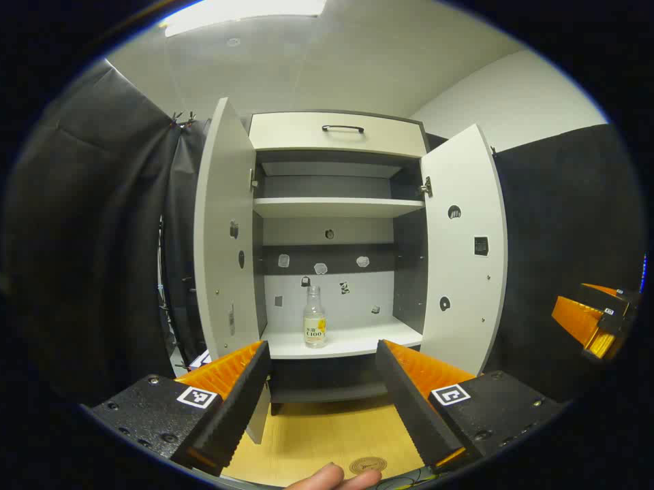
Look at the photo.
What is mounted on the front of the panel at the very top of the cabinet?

A dark handle

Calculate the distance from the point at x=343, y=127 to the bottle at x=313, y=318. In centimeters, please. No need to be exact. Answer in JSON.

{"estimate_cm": 58}

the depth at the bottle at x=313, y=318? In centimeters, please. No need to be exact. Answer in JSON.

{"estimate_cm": 52}

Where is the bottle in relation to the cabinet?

The bottle is standing on the lower white shelf inside the cabinet.

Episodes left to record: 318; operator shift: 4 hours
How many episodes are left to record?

There are 318 episodes left to record.

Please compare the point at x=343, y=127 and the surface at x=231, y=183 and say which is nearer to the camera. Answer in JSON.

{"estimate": "surface at x=231, y=183"}

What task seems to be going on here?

The gripper seems to be placing a bottle in the open cabinet or taking it out.

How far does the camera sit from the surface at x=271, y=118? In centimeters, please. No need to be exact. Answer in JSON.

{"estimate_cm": 51}

